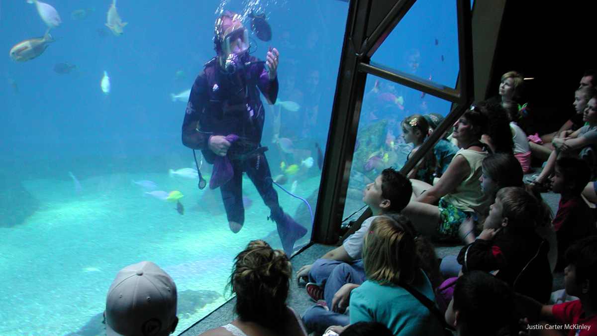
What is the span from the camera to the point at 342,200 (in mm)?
3141

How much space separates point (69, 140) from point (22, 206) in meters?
16.6

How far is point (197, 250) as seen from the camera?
4289 mm

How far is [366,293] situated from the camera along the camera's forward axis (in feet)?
4.28

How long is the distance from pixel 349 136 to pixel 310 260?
1.08 meters

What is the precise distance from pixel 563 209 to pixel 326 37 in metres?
4.73

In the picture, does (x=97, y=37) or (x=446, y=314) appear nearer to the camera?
(x=446, y=314)

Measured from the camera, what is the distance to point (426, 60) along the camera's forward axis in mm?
8602

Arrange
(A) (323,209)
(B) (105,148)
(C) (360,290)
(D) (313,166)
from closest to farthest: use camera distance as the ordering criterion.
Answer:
(C) (360,290), (A) (323,209), (D) (313,166), (B) (105,148)

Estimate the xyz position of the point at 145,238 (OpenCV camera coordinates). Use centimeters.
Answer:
(-245, 112, 566)

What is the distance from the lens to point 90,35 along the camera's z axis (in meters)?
31.3

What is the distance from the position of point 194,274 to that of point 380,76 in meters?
2.46

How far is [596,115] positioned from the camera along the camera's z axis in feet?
11.4

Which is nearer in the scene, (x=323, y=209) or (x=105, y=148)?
(x=323, y=209)

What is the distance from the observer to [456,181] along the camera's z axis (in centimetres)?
289

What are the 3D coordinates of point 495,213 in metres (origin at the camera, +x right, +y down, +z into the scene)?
(1.03, 0.24, 1.85)

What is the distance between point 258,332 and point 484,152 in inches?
98.1

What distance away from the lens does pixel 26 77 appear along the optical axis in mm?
26734

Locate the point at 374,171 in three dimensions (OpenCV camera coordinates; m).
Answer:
(1.33, 0.06, 6.20)

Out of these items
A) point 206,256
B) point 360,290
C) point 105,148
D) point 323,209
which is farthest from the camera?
point 105,148

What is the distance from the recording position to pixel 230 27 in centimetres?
262

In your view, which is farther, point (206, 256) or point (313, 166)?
point (313, 166)

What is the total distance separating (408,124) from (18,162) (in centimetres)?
1523
